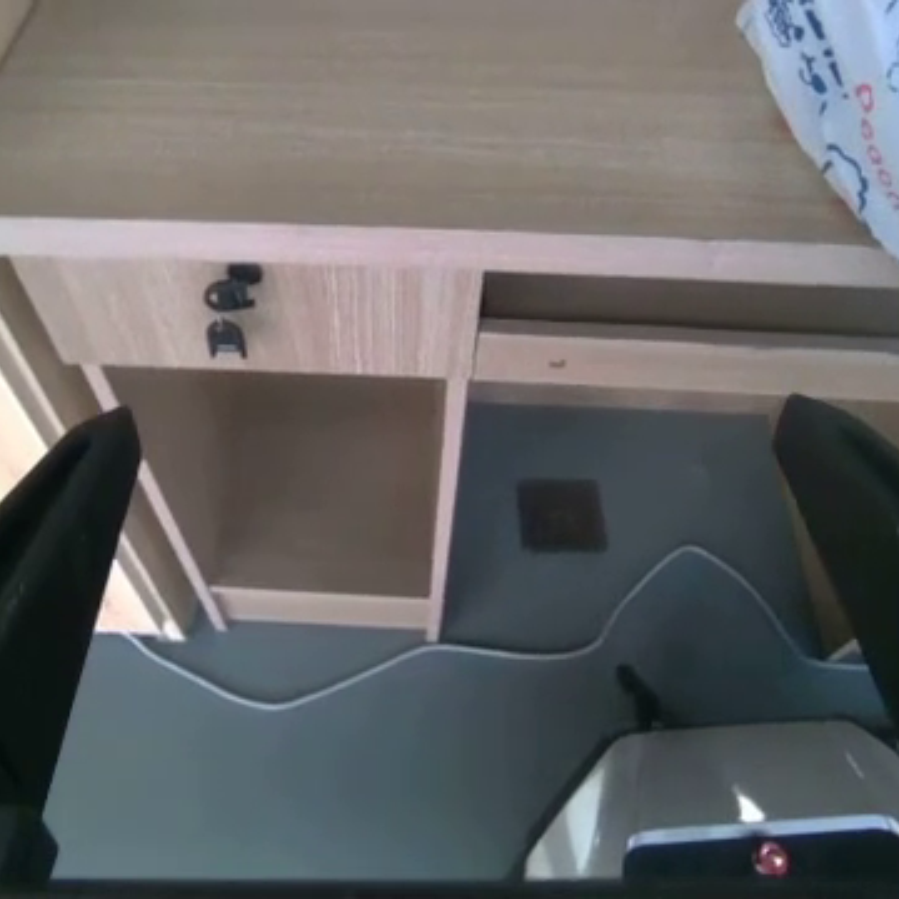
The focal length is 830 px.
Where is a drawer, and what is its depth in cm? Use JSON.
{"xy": [345, 320], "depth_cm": 50.1}
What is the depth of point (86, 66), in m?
0.502
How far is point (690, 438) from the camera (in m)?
1.127
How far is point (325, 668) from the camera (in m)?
0.975
